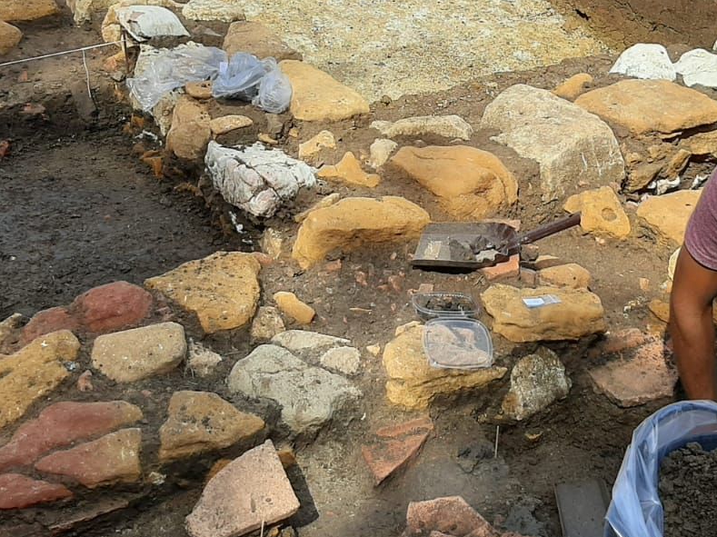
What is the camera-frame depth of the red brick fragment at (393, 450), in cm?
292.6
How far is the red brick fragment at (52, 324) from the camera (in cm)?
320.1
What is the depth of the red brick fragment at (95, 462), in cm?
267.2
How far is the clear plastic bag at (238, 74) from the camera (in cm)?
456.6
